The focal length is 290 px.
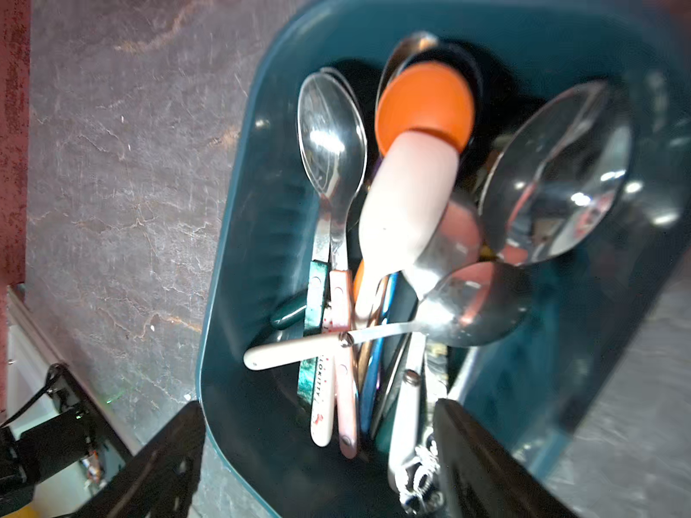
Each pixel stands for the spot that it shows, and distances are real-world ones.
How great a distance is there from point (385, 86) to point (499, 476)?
0.449 ft

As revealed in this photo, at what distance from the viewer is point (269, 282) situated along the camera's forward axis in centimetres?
20.6

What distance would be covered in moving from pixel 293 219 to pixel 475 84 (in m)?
0.13

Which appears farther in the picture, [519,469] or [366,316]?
[366,316]

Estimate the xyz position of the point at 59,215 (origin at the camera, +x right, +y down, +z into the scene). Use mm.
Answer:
(-396, -56, 363)

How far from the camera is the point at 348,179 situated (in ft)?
0.53

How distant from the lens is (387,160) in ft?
0.46

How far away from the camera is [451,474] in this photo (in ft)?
0.30

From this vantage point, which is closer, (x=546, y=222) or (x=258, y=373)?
(x=546, y=222)

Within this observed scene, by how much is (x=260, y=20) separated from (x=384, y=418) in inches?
10.59

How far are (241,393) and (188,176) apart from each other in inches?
7.10

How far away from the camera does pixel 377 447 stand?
0.19 meters

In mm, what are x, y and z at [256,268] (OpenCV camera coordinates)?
(-62, 6, 194)

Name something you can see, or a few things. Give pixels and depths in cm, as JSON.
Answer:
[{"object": "orange-and-white spoon", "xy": [416, 180], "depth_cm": 13.1}, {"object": "storage box", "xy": [251, 225], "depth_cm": 17.4}, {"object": "large steel spoon", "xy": [556, 180], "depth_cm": 11.6}]

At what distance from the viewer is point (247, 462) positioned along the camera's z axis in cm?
17.2

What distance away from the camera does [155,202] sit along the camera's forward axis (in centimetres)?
27.5

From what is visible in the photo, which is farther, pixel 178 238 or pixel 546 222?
pixel 178 238

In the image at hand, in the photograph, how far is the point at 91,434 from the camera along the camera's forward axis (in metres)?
0.36
